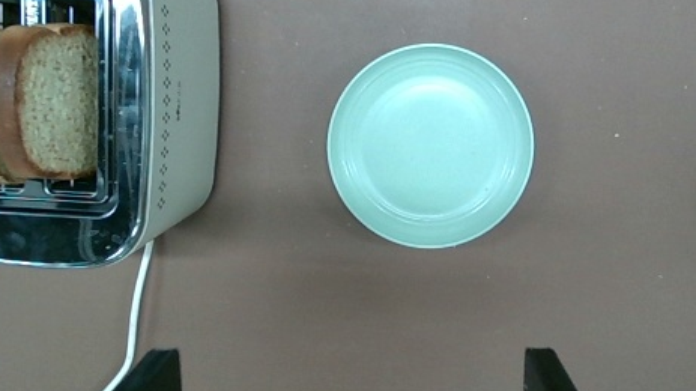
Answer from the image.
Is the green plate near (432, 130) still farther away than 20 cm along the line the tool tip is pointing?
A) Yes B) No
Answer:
A
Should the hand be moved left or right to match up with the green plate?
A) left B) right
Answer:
B
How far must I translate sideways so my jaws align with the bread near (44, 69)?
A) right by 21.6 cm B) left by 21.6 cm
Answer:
B
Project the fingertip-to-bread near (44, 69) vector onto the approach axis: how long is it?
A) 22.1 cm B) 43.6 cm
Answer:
A
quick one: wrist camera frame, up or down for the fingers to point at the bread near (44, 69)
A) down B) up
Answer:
B
